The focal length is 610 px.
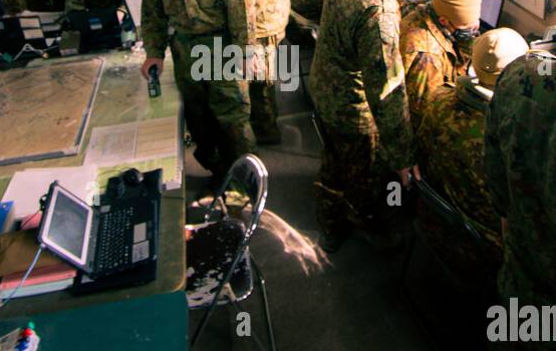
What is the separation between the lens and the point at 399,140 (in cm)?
265

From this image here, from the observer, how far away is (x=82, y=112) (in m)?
2.83

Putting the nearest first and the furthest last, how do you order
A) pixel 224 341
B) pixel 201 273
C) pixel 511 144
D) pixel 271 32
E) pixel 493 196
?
1. pixel 511 144
2. pixel 493 196
3. pixel 201 273
4. pixel 224 341
5. pixel 271 32

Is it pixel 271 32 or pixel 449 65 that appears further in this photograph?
pixel 271 32

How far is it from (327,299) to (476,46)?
1346 mm

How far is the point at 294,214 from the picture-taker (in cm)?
358

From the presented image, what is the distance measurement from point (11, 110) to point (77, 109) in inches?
13.3

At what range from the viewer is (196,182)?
390 centimetres

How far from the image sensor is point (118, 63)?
136 inches

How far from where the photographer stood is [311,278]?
10.3ft

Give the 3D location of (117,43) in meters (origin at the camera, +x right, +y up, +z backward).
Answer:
(-0.99, 0.81, -3.67)

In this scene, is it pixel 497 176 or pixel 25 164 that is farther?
pixel 25 164

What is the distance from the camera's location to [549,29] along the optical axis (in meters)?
3.50

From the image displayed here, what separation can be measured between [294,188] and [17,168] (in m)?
1.78

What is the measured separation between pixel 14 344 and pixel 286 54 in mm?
3717

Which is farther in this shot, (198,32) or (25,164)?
(198,32)

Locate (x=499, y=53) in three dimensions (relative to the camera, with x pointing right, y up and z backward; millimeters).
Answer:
(899, 504, -2524)

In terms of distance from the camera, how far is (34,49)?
355cm

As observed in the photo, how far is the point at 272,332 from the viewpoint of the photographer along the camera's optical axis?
9.22ft

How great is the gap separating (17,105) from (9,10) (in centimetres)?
235

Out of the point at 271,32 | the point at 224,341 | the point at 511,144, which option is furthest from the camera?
the point at 271,32

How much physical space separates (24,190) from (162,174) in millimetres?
515

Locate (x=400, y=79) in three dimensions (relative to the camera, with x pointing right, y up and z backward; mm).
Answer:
(504, 401, -2541)
